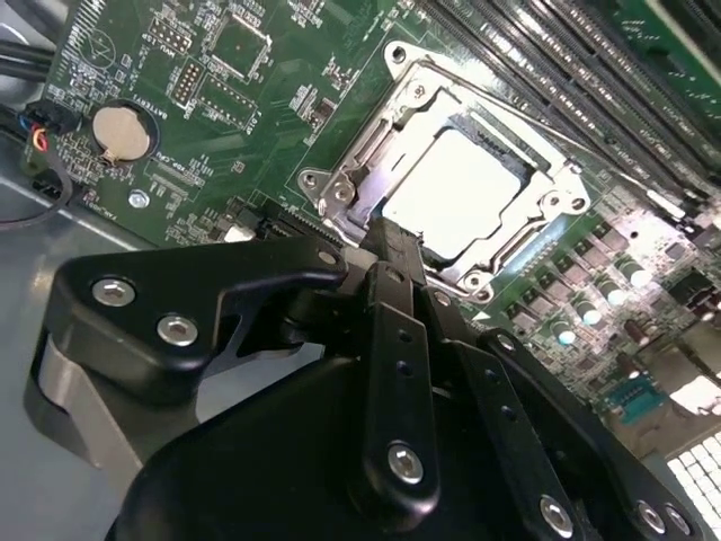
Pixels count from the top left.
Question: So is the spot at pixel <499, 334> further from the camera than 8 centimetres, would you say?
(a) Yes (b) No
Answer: (a)

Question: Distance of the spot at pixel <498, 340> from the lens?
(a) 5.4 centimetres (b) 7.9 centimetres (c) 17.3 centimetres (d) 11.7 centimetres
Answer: (d)

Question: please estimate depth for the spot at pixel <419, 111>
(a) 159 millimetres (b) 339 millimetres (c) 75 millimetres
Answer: (a)

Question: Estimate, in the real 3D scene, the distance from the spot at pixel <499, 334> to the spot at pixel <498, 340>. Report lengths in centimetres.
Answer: 0.5 centimetres.

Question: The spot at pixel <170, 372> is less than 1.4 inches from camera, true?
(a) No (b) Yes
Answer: (a)

